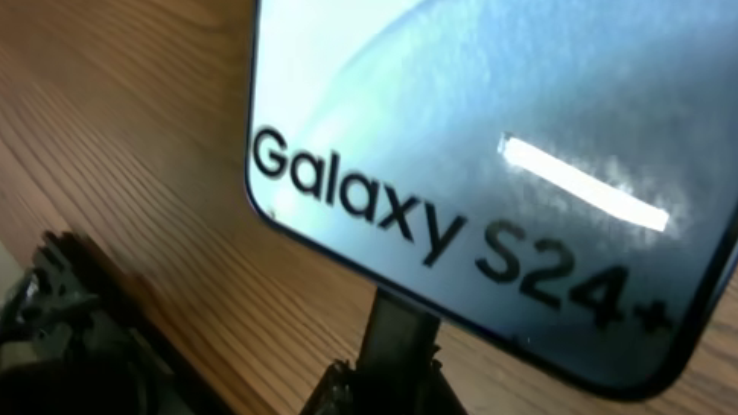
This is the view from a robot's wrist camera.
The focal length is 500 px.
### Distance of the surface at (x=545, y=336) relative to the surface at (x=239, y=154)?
28.5 centimetres

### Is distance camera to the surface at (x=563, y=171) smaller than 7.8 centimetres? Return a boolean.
true

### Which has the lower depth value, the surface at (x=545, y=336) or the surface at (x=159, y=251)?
the surface at (x=545, y=336)

